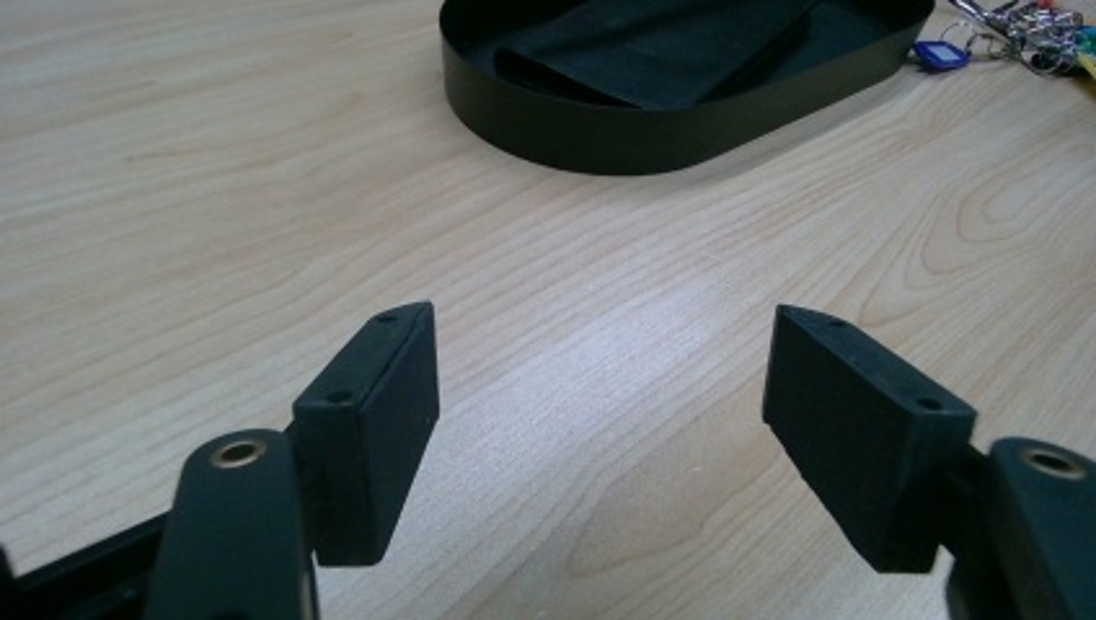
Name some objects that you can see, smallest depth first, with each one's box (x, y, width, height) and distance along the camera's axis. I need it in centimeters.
- black cloth pouch: [494, 0, 325, 108], 25.7 cm
- blue key tag: [912, 41, 57, 31], 31.3 cm
- black oval tray: [439, 0, 497, 176], 32.6 cm

